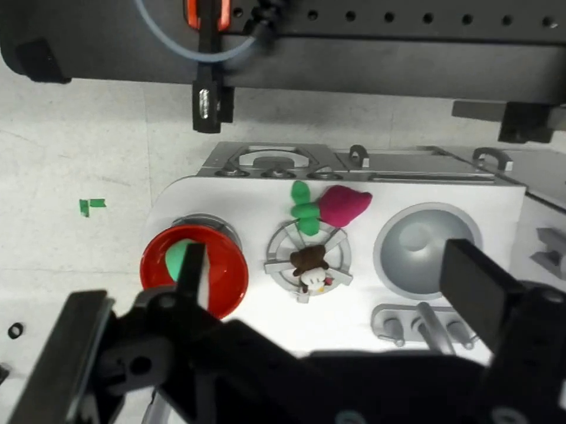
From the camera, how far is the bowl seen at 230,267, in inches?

That's 25.4 in.

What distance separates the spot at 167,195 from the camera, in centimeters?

Looks like 66.0 cm.

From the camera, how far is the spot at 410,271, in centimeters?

It's roughly 70.9 cm from the lens.

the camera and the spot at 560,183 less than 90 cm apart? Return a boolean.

true

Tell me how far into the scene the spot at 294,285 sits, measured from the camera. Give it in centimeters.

The spot at 294,285 sits about 68.5 cm away.

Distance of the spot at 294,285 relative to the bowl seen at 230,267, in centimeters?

Around 10.9 cm.

